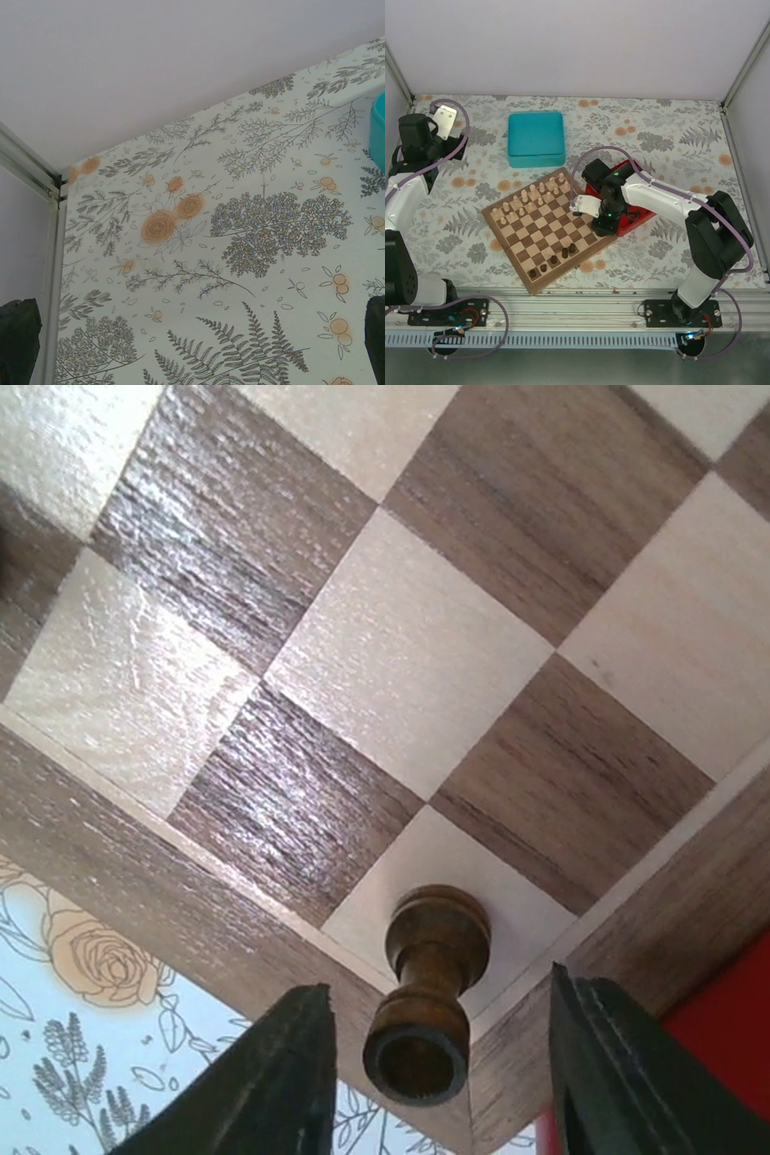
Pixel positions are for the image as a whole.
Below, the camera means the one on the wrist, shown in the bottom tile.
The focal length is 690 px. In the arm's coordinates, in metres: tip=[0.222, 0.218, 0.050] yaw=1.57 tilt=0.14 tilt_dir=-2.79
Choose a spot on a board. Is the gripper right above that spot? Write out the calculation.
Board: at (401, 658)
Where the gripper would land: (456, 1020)
Gap right in the picture ~ -0.008 m
Gap up in the picture ~ 0.047 m
Picture right, in the arm's axes = (cos(yaw), sin(yaw)) = (cos(1.57), sin(1.57)) = (0.001, 1.000)
Picture up, in the arm's axes = (-sin(yaw), cos(yaw)) = (-1.000, 0.001)
Move = gap right * picture right + gap up * picture up = -0.008 * (0.001, 1.000) + 0.047 * (-1.000, 0.001) = (-0.047, -0.008) m
Goal = tip + move = (0.222, 0.218) + (-0.047, -0.008) = (0.175, 0.210) m
Distance to move = sqrt((-0.047)**2 + (-0.008)**2) = 0.048 m
Lined up (within 0.02 m)? 0.048 >= 0.02, so no
